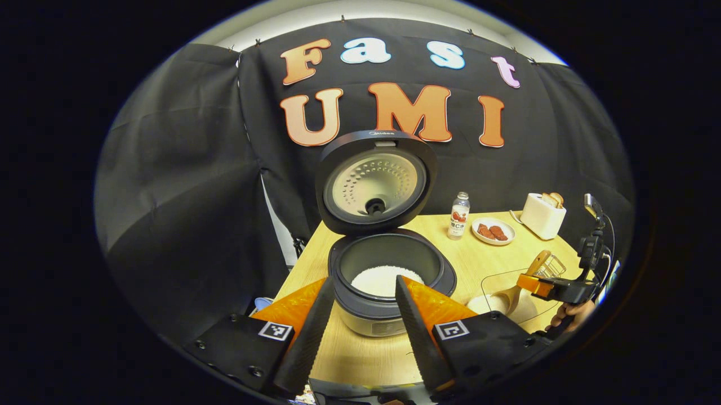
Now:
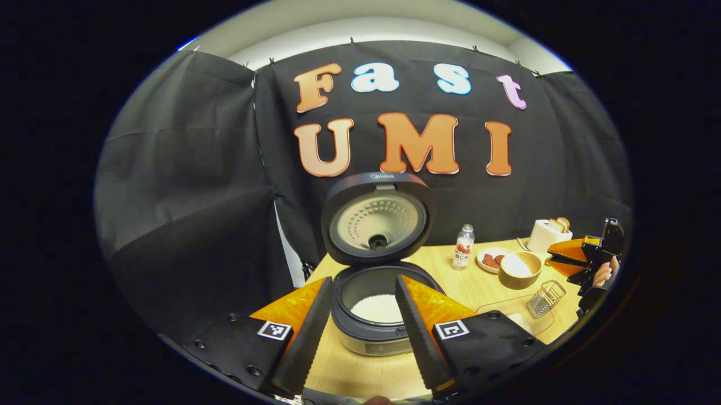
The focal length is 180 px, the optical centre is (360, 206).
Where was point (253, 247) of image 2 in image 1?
[242, 226]
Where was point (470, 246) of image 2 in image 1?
[466, 214]
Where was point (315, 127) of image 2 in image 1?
[303, 98]
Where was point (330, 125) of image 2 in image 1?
[318, 95]
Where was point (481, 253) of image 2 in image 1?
[476, 223]
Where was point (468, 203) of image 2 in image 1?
[461, 172]
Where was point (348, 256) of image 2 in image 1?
[344, 223]
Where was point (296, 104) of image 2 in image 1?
[282, 78]
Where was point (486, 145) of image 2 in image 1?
[479, 117]
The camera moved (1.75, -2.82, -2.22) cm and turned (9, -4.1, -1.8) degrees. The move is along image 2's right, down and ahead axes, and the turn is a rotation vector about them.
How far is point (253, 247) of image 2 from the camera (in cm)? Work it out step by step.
In image 1: (242, 226)
Lens distortion: too large to triangulate
Depth by eye ≈ 80.0 cm
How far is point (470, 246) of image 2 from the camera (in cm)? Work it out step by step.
In image 1: (466, 214)
Lens distortion: too large to triangulate
Depth by eye ≈ 52.4 cm
